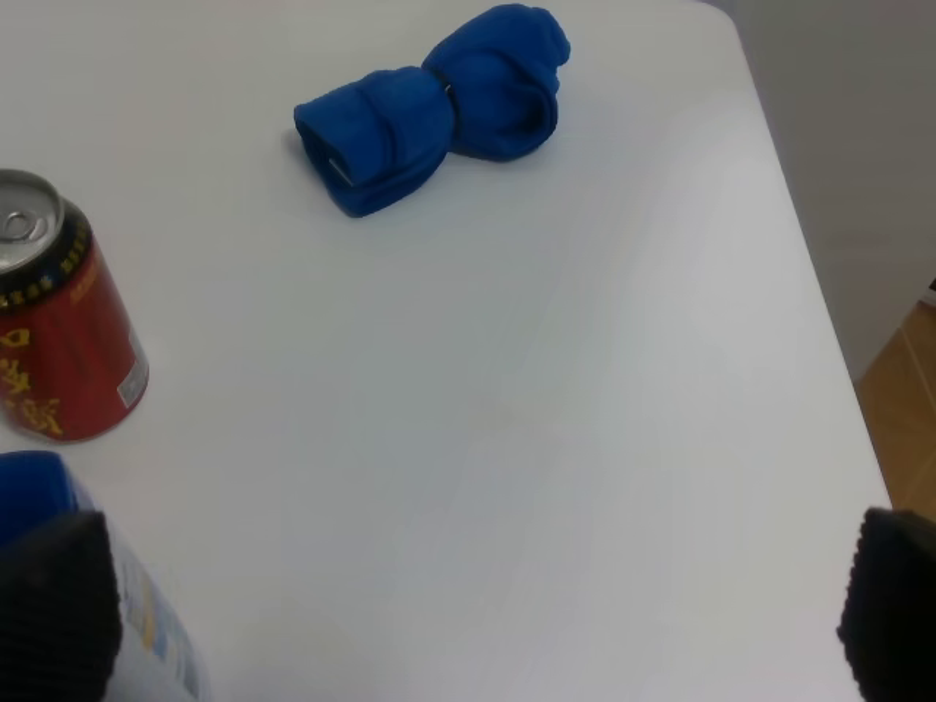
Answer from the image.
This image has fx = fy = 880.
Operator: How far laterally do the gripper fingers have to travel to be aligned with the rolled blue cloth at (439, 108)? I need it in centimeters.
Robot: left by 1.7 centimeters
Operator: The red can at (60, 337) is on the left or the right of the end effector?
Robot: left
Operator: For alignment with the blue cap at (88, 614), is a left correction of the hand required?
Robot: yes
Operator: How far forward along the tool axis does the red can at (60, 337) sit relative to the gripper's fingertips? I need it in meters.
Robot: 0.229 meters
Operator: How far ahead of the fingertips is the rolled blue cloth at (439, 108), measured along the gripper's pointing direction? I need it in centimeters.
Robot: 40.6 centimeters
